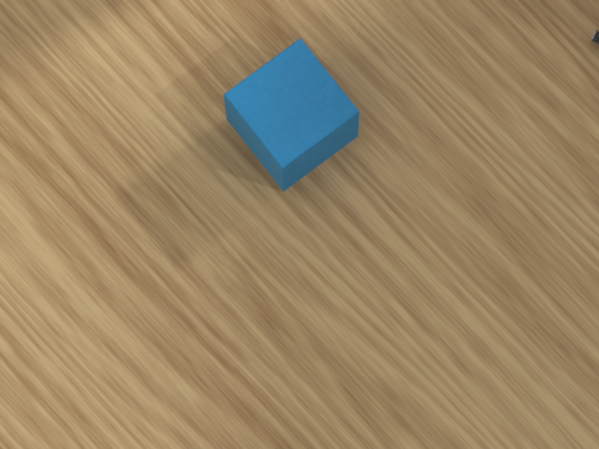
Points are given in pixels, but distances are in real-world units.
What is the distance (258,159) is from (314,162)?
0.064 ft

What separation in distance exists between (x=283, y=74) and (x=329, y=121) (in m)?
0.021

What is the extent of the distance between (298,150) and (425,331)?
7.3 cm

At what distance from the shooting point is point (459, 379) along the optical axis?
0.816 meters

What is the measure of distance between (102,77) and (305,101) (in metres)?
0.075

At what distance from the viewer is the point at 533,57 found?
2.756 ft

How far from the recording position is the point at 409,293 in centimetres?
82.3

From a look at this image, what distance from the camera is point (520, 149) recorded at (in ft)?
2.734

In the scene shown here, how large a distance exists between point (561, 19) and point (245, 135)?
0.112m

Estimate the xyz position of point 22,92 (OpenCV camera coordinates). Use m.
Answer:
(-0.090, -0.043, 0.839)

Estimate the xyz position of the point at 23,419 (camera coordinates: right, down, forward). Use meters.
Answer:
(-0.087, 0.062, 0.814)

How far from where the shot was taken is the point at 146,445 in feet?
2.665

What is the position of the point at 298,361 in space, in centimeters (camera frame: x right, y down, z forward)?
(0.0, 4.3, 81.8)

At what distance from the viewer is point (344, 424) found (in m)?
0.813

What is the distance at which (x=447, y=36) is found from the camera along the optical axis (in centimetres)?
84.2

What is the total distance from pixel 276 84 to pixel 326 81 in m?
0.016

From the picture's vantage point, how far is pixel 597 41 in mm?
836

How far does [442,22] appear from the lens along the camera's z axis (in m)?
0.843
